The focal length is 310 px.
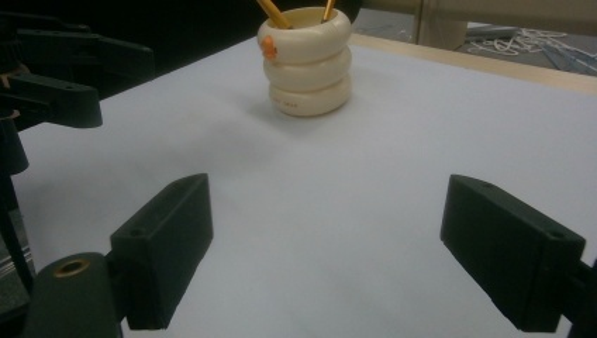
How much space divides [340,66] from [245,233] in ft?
0.662

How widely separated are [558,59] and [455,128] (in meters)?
2.024

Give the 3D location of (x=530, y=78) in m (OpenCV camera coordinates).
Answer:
(0.313, -0.122, 0.409)

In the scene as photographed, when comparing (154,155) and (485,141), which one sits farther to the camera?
(154,155)

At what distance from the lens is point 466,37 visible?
6.619ft

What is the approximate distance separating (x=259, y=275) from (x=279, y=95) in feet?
0.693

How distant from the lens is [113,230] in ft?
0.870

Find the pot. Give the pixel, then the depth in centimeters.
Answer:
[306, 59], 31.1 centimeters

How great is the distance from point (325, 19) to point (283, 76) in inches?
3.28

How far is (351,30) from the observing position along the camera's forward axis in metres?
0.321

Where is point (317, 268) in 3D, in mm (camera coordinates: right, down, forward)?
(14, 69, 214)

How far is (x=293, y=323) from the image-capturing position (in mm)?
188

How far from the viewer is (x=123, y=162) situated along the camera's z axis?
0.339 meters

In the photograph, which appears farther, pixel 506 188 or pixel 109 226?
pixel 109 226

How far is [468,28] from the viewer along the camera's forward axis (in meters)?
1.975

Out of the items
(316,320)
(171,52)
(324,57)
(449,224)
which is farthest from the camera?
(171,52)

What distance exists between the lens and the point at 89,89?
0.159 metres

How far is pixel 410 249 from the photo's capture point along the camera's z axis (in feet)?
0.705
